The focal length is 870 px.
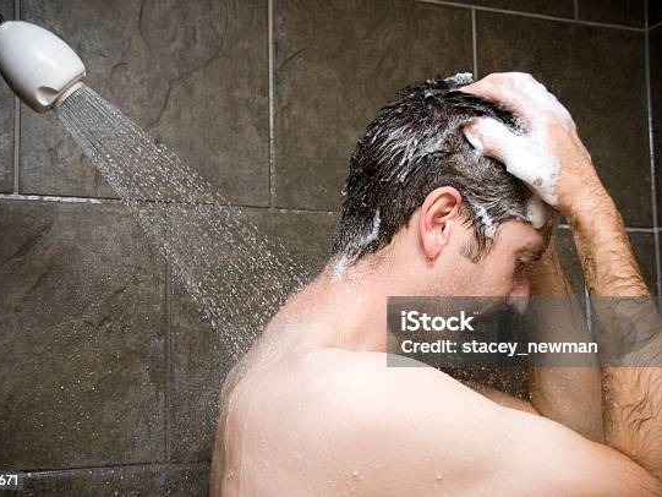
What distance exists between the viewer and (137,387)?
1.44 m

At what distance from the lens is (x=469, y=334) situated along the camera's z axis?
1.31 m

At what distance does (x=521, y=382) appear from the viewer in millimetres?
1332

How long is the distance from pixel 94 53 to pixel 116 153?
0.18m

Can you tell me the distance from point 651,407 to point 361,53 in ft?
3.07

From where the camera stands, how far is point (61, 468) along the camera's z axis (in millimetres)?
1388

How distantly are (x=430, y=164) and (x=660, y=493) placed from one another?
0.45 metres

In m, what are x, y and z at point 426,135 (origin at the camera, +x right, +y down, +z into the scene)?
(0.12, -0.14, 1.07)

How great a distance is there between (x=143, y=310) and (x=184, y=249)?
0.12 metres

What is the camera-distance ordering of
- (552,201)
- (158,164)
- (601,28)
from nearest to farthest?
(552,201) < (158,164) < (601,28)

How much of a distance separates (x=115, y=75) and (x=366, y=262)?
656 mm

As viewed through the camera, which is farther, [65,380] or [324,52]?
[324,52]

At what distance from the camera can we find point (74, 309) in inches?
55.4

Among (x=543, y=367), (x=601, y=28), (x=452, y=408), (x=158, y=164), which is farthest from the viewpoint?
(x=601, y=28)

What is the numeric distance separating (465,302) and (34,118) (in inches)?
30.7

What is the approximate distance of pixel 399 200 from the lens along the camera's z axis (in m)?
1.06

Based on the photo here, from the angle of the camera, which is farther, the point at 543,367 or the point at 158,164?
the point at 158,164

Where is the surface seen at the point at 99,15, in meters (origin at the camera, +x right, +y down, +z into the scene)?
(-0.39, -0.40, 1.47)

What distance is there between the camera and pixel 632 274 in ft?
3.41

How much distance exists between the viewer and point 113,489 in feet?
4.65

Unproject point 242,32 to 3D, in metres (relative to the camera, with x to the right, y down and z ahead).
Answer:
(-0.16, -0.39, 1.57)

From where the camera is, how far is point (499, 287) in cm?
110
